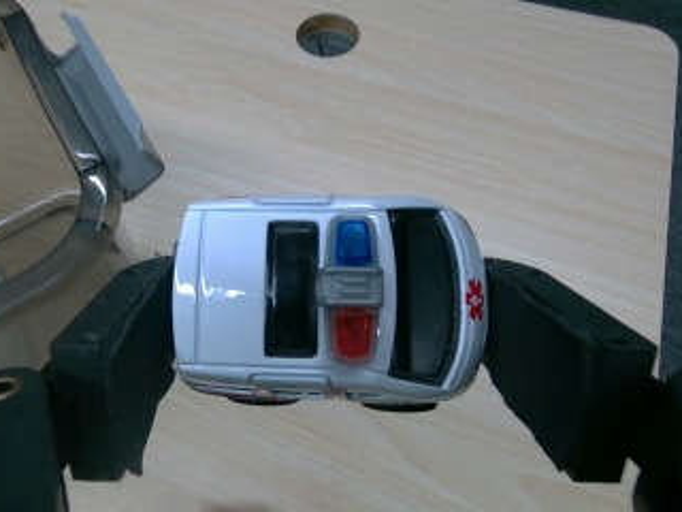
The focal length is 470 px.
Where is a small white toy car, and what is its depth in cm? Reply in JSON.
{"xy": [301, 282], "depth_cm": 7.8}
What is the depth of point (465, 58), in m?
0.35
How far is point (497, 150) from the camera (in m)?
0.31
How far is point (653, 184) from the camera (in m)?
0.29
